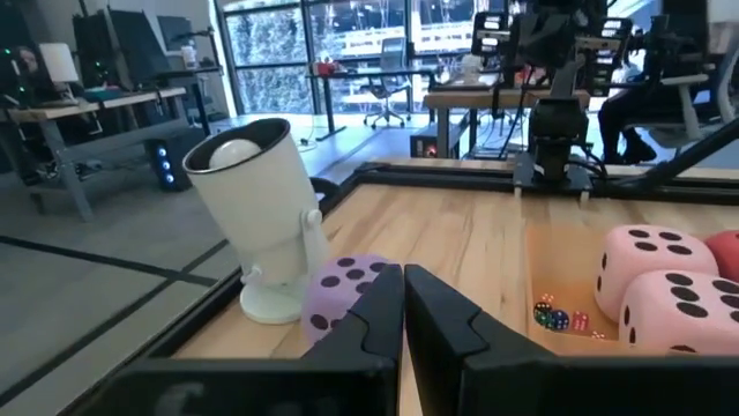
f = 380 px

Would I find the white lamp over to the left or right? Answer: Left.
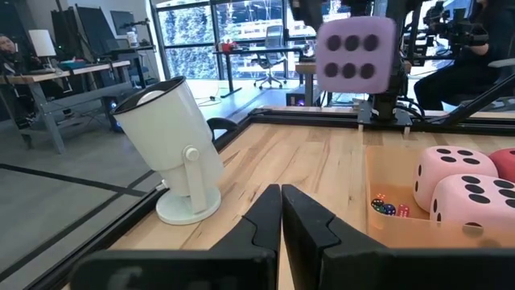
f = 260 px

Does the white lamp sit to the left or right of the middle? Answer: Left.
